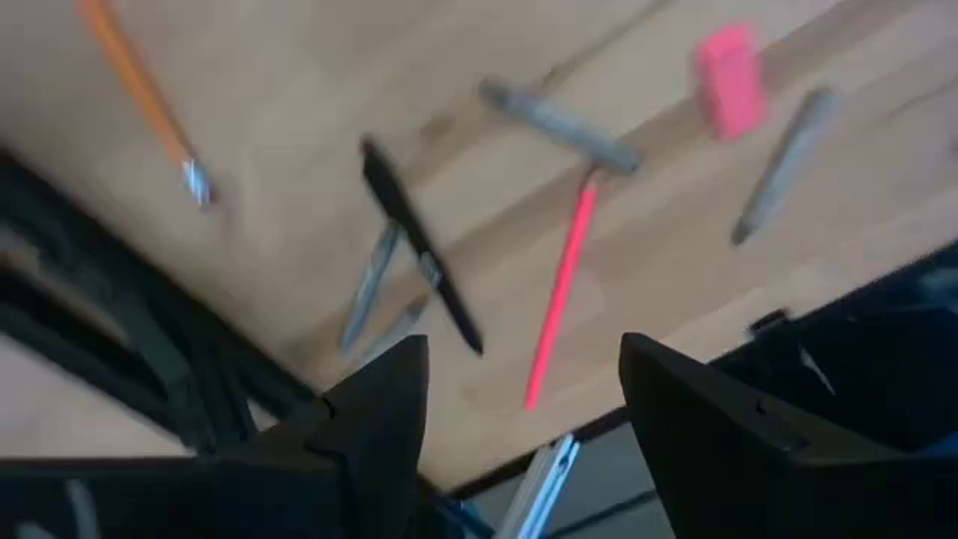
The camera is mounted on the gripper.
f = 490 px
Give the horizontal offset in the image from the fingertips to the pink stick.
right 35 mm
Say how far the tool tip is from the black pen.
156 mm
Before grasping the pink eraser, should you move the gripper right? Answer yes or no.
yes
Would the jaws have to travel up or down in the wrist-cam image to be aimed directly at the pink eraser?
up
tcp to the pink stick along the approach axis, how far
164 mm
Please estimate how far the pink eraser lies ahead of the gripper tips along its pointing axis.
146 mm
